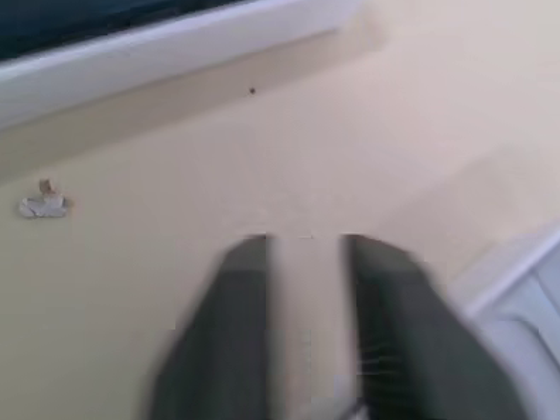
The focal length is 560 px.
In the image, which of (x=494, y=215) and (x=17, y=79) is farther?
(x=494, y=215)

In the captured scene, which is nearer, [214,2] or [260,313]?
[260,313]

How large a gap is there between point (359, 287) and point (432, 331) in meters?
0.015

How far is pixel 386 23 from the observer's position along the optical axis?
16.7 centimetres

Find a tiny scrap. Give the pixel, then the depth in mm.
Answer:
[41,202], 113 mm

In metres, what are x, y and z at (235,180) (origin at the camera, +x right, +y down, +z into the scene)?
(-0.010, -0.007, 0.133)

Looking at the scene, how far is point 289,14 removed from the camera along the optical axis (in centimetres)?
13.3

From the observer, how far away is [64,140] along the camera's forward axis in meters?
0.119

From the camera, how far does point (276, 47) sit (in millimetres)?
149

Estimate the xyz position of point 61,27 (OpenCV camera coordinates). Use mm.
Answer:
(-40, -33, 101)

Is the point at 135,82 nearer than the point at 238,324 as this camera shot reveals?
No

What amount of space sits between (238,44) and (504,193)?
8.6 cm

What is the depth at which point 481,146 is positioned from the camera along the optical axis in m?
0.165

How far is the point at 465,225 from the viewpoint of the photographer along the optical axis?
6.01 inches

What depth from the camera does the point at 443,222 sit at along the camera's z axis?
0.150 m

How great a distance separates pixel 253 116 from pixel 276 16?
24 mm

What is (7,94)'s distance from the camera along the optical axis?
0.103 metres
